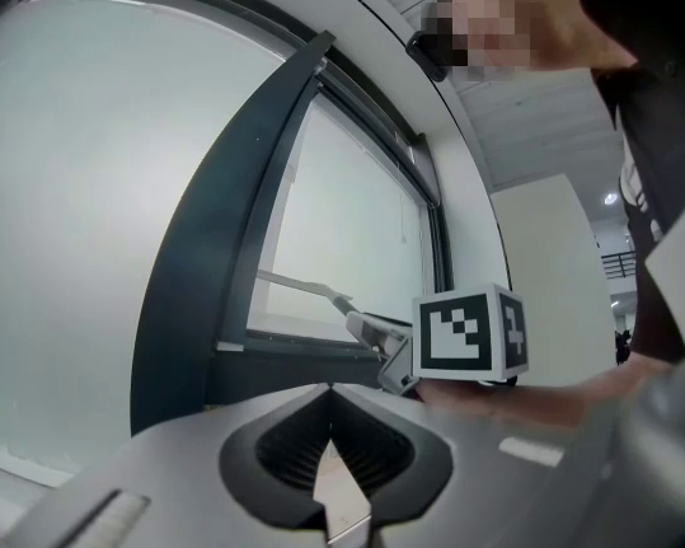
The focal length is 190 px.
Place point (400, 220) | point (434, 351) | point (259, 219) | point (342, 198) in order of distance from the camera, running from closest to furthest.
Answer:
point (434, 351) < point (259, 219) < point (342, 198) < point (400, 220)

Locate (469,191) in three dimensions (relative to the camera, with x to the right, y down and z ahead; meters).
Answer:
(0.664, -0.444, 0.889)

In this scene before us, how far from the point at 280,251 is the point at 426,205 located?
875mm

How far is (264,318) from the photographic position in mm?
313

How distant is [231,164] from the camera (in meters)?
0.212

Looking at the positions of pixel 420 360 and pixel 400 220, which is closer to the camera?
pixel 420 360

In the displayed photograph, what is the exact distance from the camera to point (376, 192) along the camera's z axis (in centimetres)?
69.2

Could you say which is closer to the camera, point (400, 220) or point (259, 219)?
point (259, 219)

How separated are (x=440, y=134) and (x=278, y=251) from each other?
1451 mm

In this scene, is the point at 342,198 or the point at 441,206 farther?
the point at 441,206

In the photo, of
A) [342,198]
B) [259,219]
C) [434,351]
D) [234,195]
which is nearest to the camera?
[434,351]

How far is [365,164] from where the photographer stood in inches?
26.87

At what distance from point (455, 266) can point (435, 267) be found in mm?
117

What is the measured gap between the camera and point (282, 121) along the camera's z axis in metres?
0.289

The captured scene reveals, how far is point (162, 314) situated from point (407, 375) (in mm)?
224

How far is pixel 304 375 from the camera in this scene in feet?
0.878

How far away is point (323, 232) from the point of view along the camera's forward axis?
0.458 m

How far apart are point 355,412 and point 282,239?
1.142 ft

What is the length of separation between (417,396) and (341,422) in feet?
0.304

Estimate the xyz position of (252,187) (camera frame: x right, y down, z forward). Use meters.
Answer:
(-0.116, -0.116, 0.229)

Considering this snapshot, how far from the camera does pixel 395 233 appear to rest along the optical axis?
734 millimetres

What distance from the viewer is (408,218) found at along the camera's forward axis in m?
0.863

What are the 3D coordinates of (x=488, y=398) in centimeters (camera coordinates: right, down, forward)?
(12.1, 9.7, 11.6)
